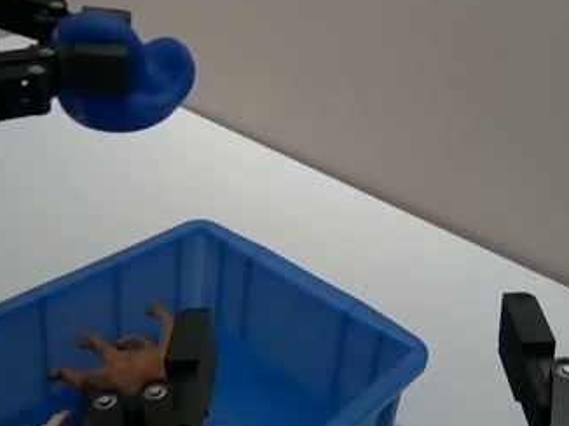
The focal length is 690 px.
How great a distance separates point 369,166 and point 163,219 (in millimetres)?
202

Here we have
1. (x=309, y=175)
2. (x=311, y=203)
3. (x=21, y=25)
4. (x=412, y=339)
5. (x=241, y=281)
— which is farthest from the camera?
(x=309, y=175)

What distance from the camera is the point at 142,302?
427 mm

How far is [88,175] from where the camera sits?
0.635m

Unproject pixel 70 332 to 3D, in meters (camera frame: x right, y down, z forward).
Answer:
(-0.116, 0.064, 0.392)

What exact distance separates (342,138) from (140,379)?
0.358 m

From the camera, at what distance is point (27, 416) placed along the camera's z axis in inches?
15.22

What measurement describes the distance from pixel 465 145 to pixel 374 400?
31.4 cm

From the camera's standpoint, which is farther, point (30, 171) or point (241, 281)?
point (30, 171)

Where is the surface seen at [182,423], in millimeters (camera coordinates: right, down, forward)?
(-21, 44, 152)

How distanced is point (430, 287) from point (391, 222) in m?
0.093

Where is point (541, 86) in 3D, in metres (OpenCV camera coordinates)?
(0.200, -0.098, 0.513)

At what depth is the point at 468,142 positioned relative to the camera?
577mm

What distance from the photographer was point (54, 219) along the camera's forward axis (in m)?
0.569

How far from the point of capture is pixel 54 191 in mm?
606

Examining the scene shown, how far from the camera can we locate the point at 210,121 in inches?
30.39

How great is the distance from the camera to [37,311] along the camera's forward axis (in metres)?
0.371

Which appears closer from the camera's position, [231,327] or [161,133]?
[231,327]

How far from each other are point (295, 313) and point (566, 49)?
28.2 centimetres

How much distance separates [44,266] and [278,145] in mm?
289

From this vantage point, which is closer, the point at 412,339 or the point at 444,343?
the point at 412,339

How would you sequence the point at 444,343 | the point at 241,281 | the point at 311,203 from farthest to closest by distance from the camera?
1. the point at 311,203
2. the point at 444,343
3. the point at 241,281

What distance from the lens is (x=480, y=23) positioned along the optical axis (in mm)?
527
